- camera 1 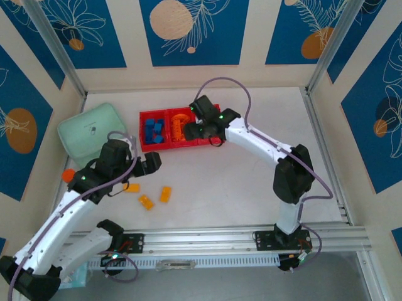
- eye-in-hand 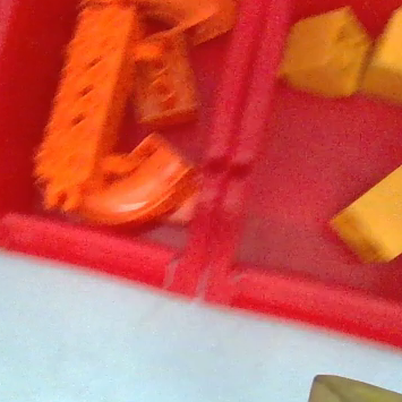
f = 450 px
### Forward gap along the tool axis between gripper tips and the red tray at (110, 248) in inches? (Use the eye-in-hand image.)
4.8 inches.

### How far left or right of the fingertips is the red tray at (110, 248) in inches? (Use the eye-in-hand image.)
0.7 inches to the left.

